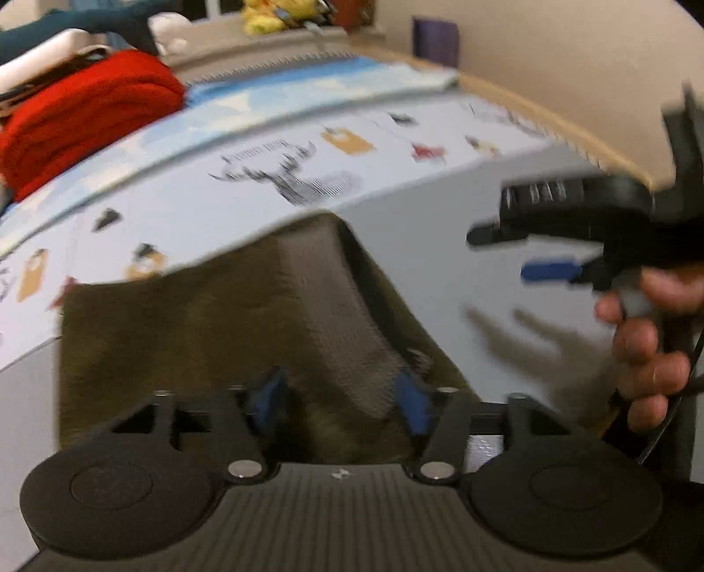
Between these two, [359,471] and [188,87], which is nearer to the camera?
[359,471]

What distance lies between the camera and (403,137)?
0.512 metres

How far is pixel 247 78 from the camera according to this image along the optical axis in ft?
2.819

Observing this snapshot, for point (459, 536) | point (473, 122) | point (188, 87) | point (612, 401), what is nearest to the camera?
point (459, 536)

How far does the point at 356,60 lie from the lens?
1.012 metres

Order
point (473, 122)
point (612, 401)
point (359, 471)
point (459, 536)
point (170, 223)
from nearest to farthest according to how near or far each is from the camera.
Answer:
point (459, 536)
point (359, 471)
point (612, 401)
point (170, 223)
point (473, 122)

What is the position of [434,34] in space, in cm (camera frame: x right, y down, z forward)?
(38.5, -112.1, 103.7)

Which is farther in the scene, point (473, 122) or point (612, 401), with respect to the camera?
point (473, 122)

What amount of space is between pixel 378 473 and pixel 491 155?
55.6cm

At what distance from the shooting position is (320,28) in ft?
3.548

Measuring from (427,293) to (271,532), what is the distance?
0.849 feet

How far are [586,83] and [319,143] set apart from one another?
101.8 centimetres

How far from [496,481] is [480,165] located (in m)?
0.499

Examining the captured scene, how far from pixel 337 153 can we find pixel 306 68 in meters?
0.717

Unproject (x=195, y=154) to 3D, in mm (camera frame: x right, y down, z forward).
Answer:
(-265, -251, 502)

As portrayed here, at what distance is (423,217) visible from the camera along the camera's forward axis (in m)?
0.359

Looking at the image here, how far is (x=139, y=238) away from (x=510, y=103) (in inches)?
33.15

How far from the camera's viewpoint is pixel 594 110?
0.735m

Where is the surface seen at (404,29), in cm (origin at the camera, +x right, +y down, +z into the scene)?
(27.0, -119.2, 109.1)

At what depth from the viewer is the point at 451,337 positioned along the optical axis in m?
0.254

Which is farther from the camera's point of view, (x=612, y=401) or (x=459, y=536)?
(x=612, y=401)

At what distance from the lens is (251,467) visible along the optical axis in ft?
0.198

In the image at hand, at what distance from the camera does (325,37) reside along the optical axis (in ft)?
3.633
